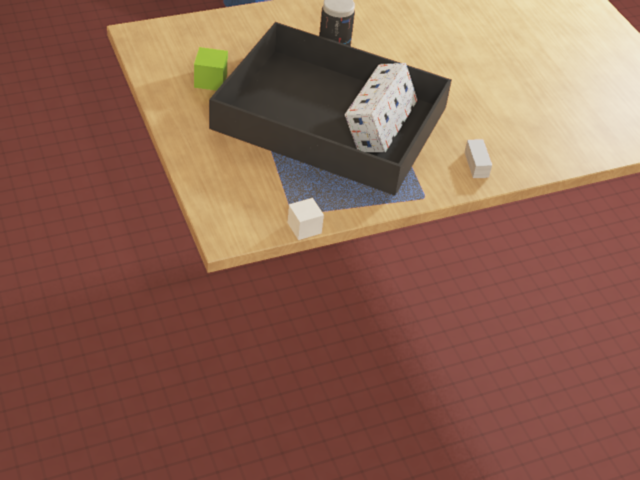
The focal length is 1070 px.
the cube located at (305, 219) camera depth: 191 centimetres.
the block located at (210, 68) depth from viewpoint: 217 centimetres.
estimated 3D distance, the jar located at (337, 20) to the box located at (381, 108): 27 centimetres.
depth to the jar located at (337, 20): 223 centimetres.
distance camera to the spot at (539, 435): 273 centimetres.
the spot at (539, 435)–the cube located at (305, 219) distance: 114 centimetres.
the box located at (381, 108) depth: 206 centimetres.
